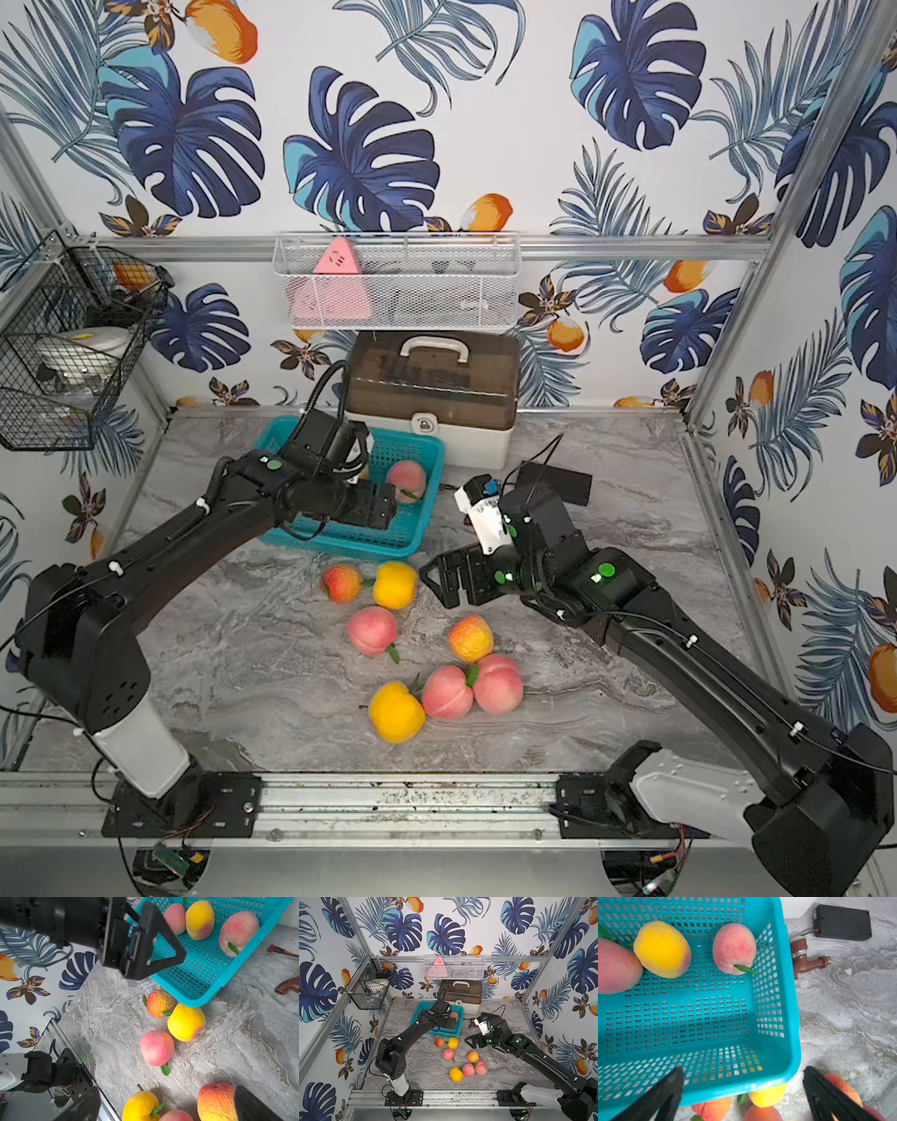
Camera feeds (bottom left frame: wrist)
In the left-right direction, how far is the wrinkled orange peach near (217,1108) from the fingers, in inches? Digits only. Use signs: + is right. 2.9
Tell me the up/down offset of the wrinkled orange peach near (217,1108) relative to the end effector's line of sight in the wrist image. Report lengths in inches. Digits only. Count down as positive. 4.8
How much farther forward along the tool axis is the wrinkled orange peach near (217,1108) than the fingertips, in inches? Digits only. 2.6
